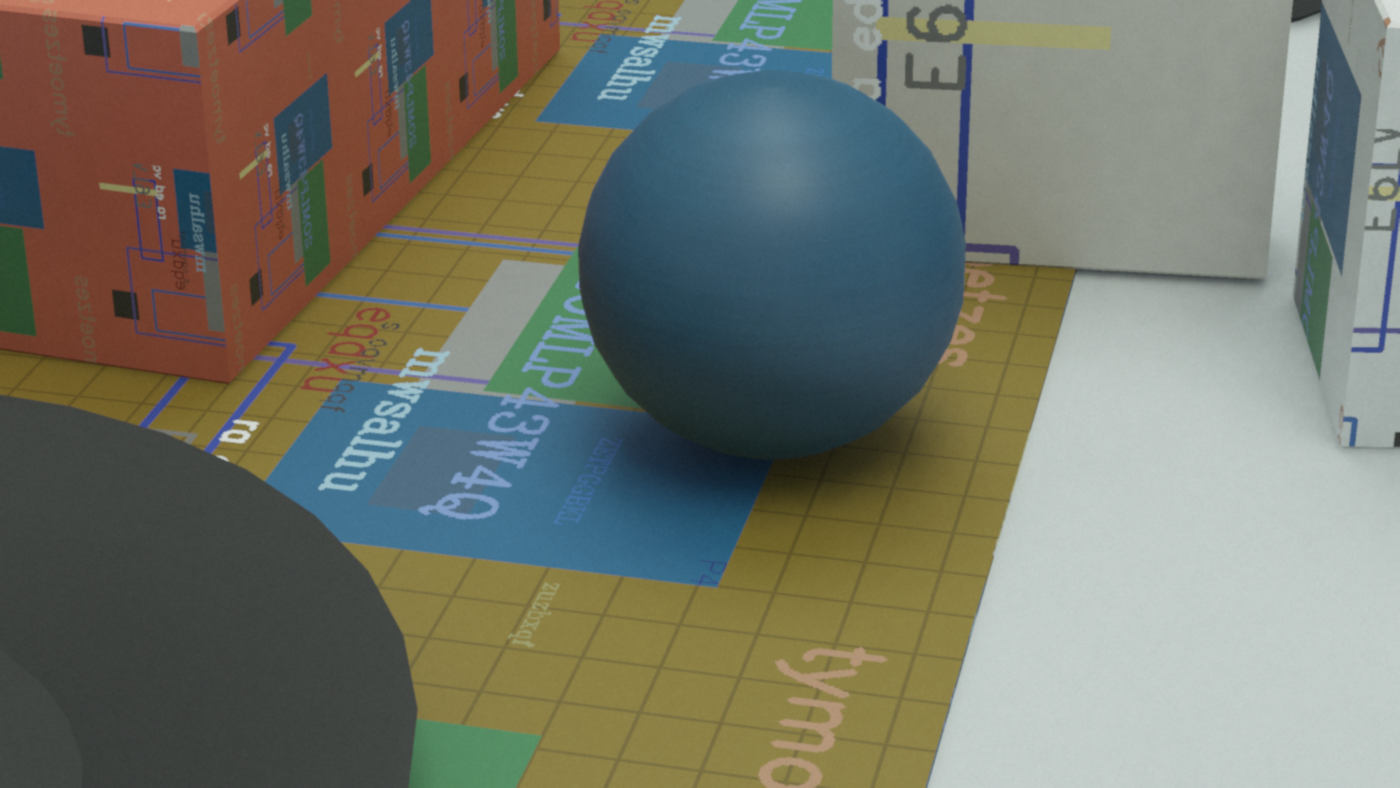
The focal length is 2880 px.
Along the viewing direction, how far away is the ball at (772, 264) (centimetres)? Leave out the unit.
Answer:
46.2
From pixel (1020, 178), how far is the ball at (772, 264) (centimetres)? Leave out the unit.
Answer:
11.4
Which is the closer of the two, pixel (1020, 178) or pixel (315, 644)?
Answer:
pixel (315, 644)
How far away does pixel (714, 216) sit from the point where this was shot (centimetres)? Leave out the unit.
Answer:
46.4
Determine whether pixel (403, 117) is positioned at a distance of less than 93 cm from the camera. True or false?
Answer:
True
